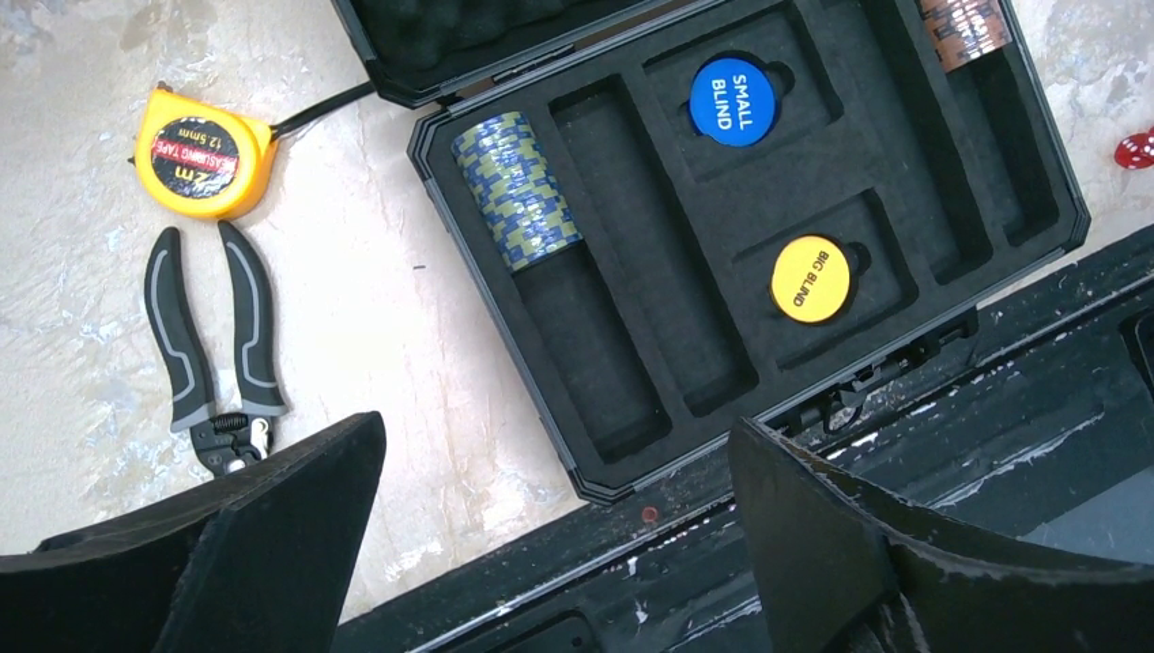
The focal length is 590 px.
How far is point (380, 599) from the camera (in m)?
0.332
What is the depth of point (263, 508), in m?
0.091
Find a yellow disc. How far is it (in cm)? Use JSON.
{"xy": [811, 271], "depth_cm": 32.7}
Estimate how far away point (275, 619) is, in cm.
9.5
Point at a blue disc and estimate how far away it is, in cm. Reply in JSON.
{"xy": [731, 95], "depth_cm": 31.6}
